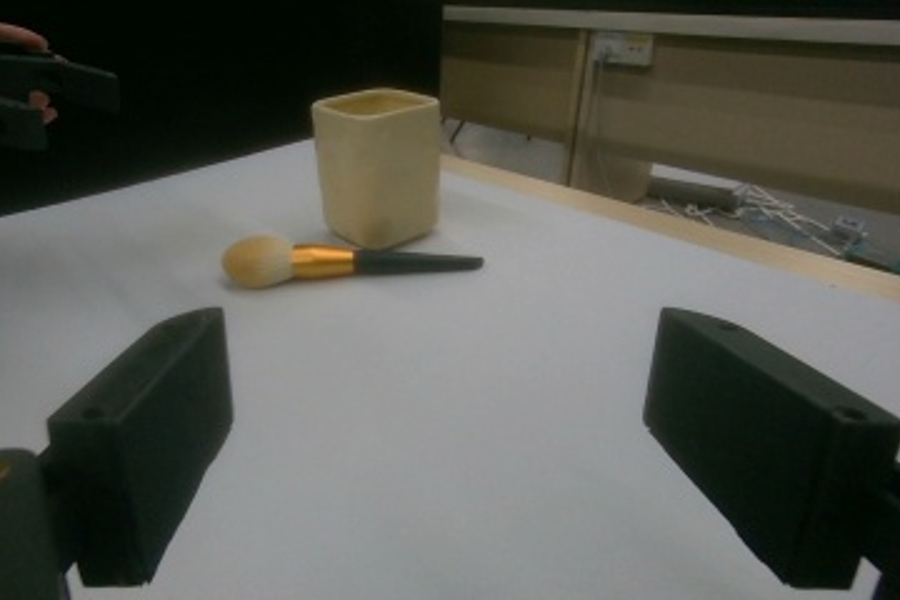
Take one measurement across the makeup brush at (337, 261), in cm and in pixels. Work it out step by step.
True size ~ 19.1 cm
Opposite edges: (223, 261), (481, 261)
Size in pixels = 481 - 223 = 258 px
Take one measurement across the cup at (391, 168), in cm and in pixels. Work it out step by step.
True size ~ 9.6 cm
Opposite edges: (318, 168), (438, 168)
Size in pixels = 438 - 318 = 120 px
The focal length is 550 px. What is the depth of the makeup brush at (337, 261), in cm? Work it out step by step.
Depth = focal length * true size / size in pixels = 550 * 19.1 / 258 = 40.7 cm
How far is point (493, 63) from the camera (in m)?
1.909
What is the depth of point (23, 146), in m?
0.301
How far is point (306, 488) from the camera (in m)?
0.247
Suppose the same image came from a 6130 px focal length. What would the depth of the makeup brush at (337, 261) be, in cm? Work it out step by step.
Depth = focal length * true size / size in pixels = 6130 * 19.1 / 258 = 453.8 cm
